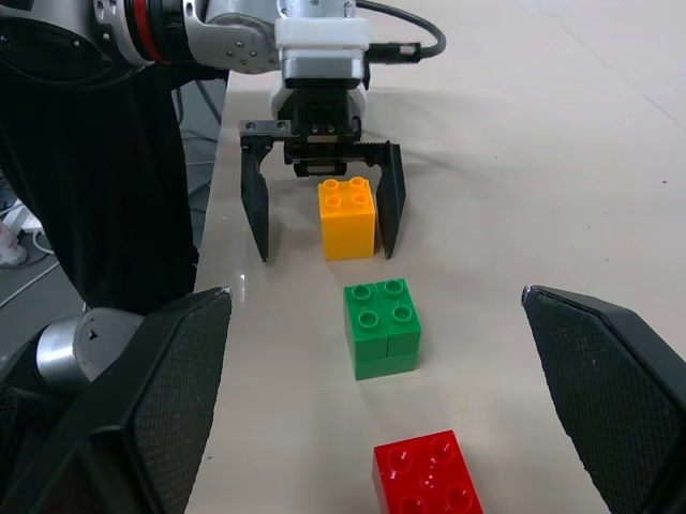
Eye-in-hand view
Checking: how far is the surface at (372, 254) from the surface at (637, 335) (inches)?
7.4 in
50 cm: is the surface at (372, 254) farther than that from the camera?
No
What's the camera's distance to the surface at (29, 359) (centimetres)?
28.8 cm
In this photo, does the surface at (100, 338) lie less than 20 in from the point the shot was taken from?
Yes
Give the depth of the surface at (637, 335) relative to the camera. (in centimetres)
7.1 cm
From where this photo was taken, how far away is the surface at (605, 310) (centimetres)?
7.7 cm
